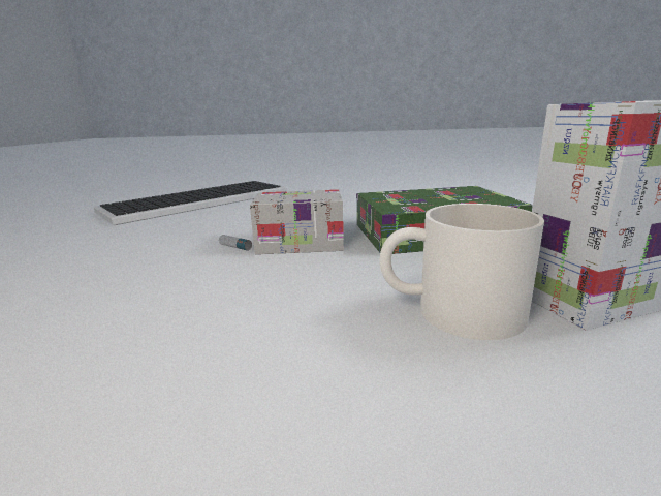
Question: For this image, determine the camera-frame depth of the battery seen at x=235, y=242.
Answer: 19.8 inches

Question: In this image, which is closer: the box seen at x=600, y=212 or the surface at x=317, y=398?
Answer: the surface at x=317, y=398

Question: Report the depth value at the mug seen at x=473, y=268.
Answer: 10.9 inches

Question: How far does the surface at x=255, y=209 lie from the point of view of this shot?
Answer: 18.4 inches

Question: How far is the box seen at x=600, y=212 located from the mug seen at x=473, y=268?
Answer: 3.9 inches

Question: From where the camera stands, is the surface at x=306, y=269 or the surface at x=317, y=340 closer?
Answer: the surface at x=317, y=340

